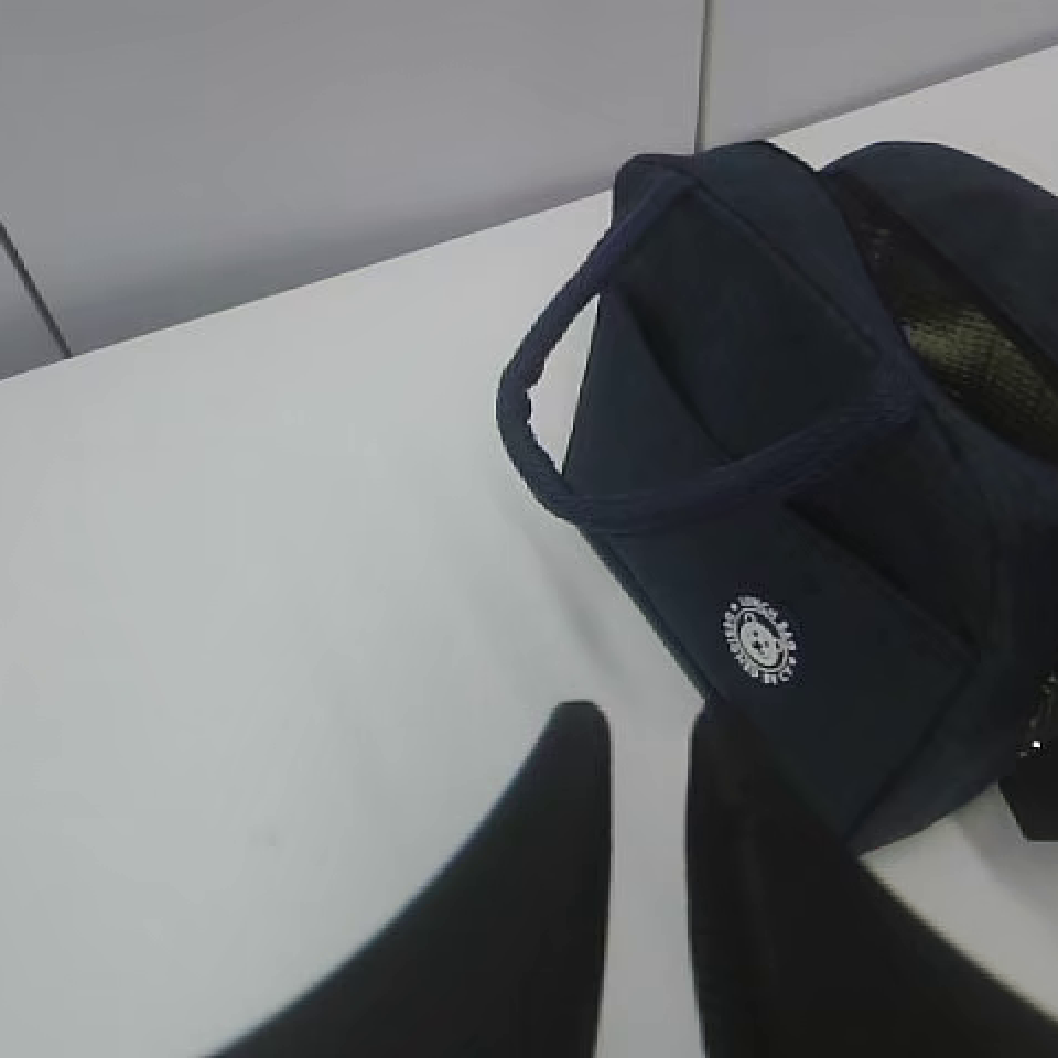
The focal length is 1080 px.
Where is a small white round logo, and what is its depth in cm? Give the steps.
Position in the image: (757, 633)
Endpoints: (727, 607), (793, 673)
Size in the image = sqrt((793 - 727)^2 + (673 - 607)^2) = 93 px
True size: about 3.1 cm
Distance from the camera = focal length * true size / size in the image = 1080 * 3.1 / 93 = 36.0 cm
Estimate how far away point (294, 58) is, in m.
0.546
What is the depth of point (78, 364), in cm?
57.0
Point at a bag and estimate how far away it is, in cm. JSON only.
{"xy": [865, 375], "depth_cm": 29.1}
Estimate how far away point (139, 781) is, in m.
0.423
